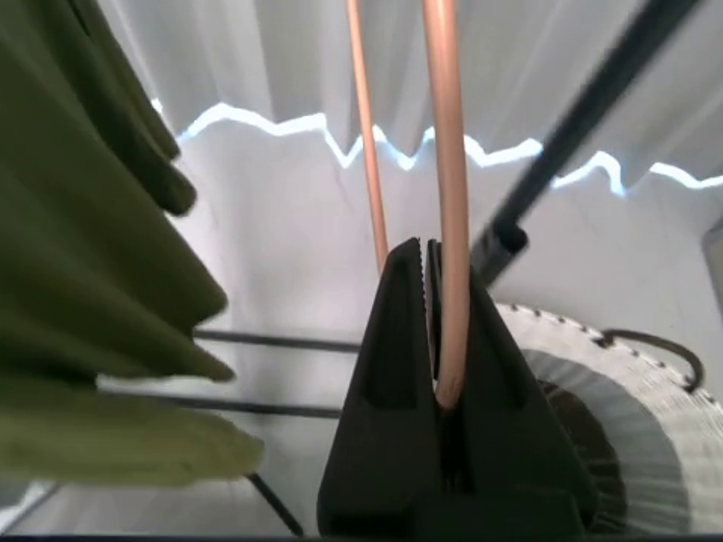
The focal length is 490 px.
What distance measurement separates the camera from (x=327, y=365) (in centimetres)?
108.6

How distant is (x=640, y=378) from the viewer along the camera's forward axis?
2.362ft

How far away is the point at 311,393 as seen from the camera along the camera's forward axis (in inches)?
41.82

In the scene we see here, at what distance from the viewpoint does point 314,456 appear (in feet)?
3.340

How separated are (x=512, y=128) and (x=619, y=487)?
844 mm

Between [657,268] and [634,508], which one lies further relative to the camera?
[657,268]

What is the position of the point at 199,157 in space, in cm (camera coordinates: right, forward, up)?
(-41.1, 125.5, 28.9)

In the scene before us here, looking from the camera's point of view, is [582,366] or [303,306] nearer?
[582,366]

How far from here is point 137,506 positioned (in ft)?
3.155

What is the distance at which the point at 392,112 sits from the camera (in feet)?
3.866

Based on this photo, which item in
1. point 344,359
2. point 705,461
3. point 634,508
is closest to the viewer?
point 705,461

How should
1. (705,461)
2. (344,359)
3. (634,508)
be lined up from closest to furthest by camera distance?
1. (705,461)
2. (634,508)
3. (344,359)

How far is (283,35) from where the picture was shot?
3.333 feet

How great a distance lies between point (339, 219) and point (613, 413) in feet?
2.425

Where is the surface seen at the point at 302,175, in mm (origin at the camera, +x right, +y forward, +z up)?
(-152, 1258, 245)

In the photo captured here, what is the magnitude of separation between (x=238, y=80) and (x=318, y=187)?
1.032ft

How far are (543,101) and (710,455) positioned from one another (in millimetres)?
804

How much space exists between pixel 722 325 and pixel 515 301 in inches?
22.63

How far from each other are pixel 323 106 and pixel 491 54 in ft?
1.419

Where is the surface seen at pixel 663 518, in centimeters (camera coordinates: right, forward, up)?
(50.2, 77.7, -41.3)

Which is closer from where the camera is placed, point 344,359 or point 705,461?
point 705,461

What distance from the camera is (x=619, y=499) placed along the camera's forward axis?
877 millimetres

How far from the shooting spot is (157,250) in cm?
47.1
